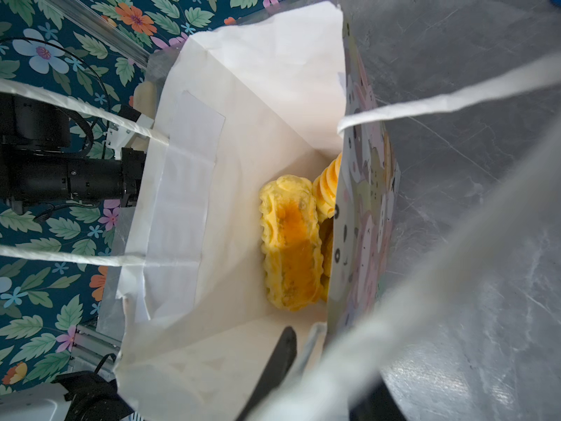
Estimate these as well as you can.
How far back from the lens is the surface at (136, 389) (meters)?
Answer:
0.146 m
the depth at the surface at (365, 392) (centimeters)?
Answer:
6.2 cm
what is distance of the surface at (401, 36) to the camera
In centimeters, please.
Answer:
35.4 cm
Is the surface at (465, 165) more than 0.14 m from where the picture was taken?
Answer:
yes
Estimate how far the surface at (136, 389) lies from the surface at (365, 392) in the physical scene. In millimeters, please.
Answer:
138 mm
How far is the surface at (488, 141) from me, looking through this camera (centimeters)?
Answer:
27.0 cm
